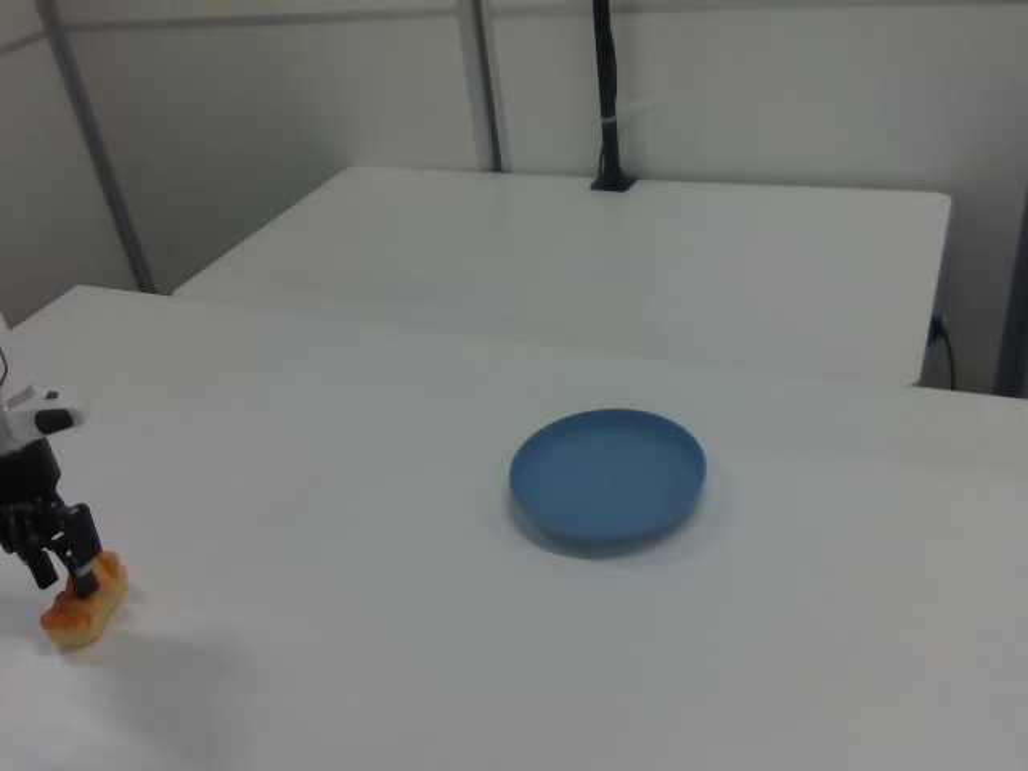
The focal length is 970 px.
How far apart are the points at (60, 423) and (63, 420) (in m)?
0.005
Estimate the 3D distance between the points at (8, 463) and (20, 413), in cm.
5.2
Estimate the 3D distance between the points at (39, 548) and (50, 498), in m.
0.100
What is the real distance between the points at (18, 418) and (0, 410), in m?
0.017
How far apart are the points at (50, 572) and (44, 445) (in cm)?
16.4
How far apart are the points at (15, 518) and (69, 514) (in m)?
0.074
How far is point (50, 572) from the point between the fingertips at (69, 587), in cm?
3.4
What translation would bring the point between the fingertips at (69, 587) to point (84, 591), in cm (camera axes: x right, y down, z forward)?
2.7, -0.1, -2.7
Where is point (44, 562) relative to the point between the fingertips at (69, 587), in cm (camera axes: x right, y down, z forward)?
-3.1, -2.4, 0.9
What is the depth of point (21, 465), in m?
0.942
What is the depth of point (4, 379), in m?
0.919
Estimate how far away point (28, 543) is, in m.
1.015
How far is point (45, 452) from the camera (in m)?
0.968
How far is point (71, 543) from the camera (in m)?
0.963
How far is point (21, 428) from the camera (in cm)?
92.7
